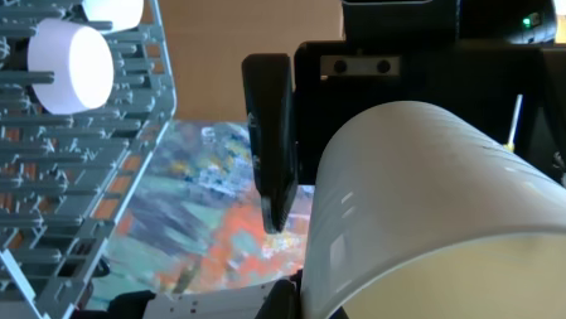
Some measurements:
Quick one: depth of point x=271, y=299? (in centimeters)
8.2
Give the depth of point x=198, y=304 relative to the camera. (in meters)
0.495
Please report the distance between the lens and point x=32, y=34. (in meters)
0.410
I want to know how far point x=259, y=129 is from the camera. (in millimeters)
153
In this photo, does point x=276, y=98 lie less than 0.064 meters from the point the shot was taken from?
No.
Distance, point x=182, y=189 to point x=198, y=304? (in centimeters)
65.0
